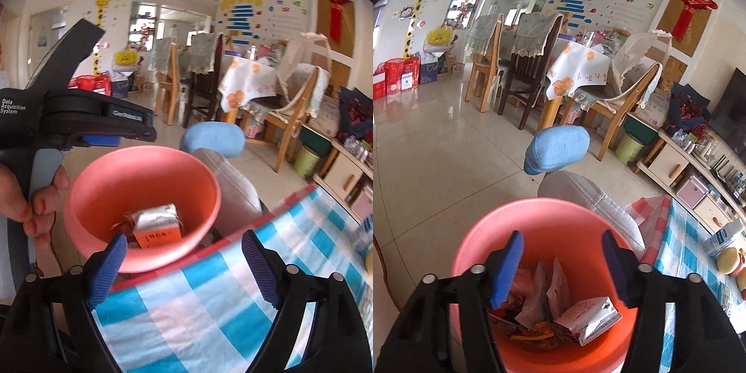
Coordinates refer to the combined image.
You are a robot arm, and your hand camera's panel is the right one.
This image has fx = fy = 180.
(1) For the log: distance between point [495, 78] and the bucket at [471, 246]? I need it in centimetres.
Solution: 151.1 centimeters
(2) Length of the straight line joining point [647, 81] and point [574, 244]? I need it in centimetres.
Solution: 115.5 centimeters
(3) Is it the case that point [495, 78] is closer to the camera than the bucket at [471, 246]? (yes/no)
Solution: no
